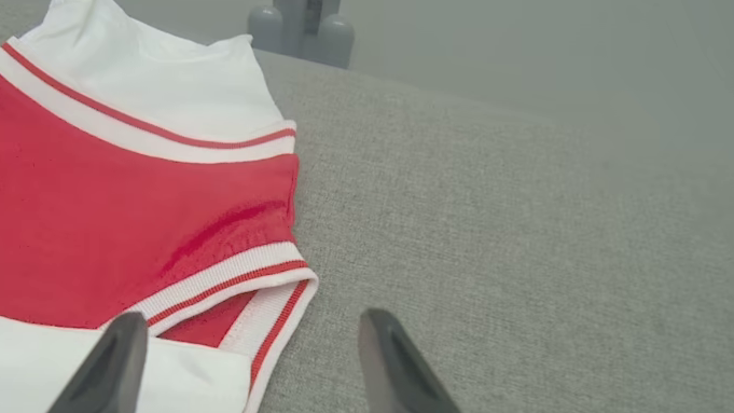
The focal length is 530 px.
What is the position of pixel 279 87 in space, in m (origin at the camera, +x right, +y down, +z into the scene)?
(-0.048, -0.064, 0.295)

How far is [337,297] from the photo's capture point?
0.198 metres

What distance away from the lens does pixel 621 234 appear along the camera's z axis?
267 millimetres

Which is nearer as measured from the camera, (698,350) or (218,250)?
(218,250)

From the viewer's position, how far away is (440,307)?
20.8 cm

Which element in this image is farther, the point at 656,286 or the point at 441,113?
the point at 441,113

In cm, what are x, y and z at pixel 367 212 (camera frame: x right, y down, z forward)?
(-0.1, 0.3, 23.5)

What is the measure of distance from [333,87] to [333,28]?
0.298 metres

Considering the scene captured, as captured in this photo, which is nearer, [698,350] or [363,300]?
[363,300]

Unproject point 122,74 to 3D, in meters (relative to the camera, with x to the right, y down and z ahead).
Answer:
(-0.112, -0.062, 0.239)

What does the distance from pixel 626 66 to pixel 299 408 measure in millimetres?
515

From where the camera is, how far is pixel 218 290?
0.172 meters

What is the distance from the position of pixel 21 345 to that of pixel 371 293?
12.3 cm

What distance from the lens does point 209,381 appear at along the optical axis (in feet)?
0.498

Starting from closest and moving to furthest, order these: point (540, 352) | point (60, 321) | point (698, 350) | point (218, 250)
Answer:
point (60, 321) < point (218, 250) < point (540, 352) < point (698, 350)

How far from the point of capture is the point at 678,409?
20.7cm

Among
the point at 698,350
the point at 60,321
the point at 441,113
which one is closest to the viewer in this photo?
the point at 60,321

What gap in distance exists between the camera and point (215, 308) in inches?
6.88

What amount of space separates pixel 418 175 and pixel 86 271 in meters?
0.155

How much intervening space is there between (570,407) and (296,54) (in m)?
0.490

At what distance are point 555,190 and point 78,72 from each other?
0.227 metres

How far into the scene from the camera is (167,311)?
16.5 centimetres

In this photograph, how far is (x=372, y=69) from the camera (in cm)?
61.5
